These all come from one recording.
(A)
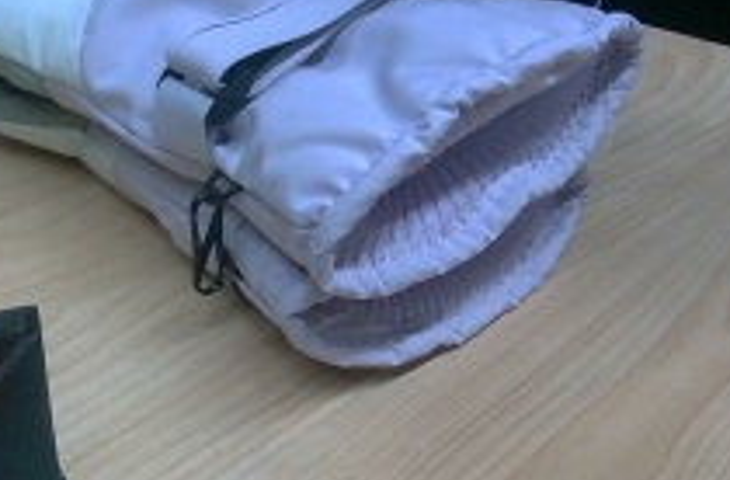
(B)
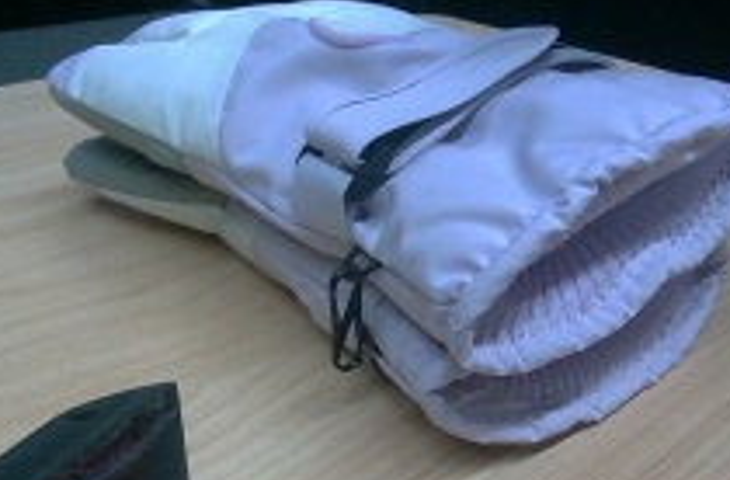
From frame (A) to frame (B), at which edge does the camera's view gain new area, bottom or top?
top

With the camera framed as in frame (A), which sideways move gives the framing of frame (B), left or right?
left

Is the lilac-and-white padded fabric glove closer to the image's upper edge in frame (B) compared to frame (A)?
no

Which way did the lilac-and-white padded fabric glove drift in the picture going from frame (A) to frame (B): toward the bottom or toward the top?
toward the bottom

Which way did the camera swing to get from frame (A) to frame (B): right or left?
left

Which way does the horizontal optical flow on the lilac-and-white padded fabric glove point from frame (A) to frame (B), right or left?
right

